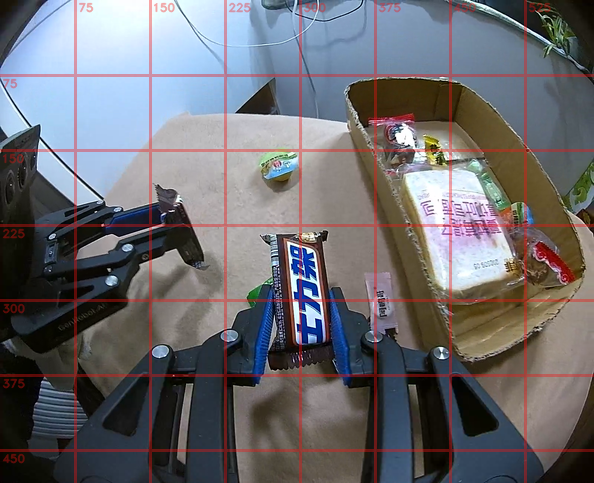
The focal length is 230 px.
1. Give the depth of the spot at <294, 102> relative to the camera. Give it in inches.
27.6 inches
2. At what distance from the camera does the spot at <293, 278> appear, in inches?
4.4 inches
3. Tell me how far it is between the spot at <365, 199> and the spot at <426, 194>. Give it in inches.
2.6 inches
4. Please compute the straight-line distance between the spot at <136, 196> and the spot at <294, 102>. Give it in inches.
24.7 inches
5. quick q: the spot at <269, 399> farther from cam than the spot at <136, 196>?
no
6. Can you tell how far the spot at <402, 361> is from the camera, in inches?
2.4 inches
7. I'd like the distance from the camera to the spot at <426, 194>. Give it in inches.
5.6 inches
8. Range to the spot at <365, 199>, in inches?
8.0 inches
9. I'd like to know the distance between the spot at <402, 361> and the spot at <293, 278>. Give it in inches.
2.6 inches
